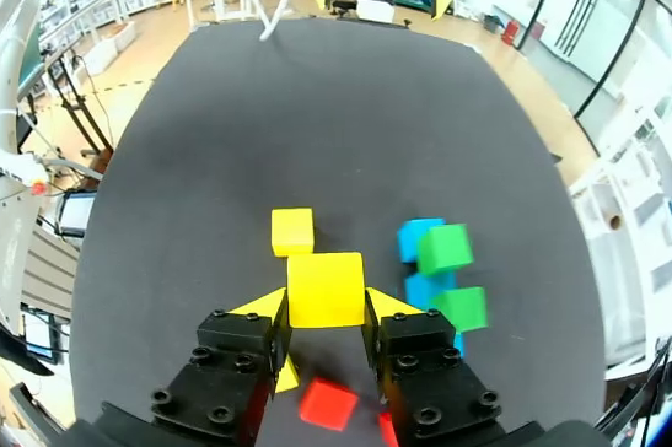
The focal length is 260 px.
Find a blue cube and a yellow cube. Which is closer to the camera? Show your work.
Blue cube: at (414, 230), depth ~ 20.3 cm
Yellow cube: at (323, 280), depth ~ 11.1 cm
Depths: 11.1 < 20.3
Closer to the camera: yellow cube
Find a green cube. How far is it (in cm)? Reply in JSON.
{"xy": [444, 246], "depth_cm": 16.7}
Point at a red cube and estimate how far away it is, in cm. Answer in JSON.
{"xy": [329, 403], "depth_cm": 13.0}
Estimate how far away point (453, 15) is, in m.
3.181
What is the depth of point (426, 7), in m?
2.968
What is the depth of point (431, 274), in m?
0.176
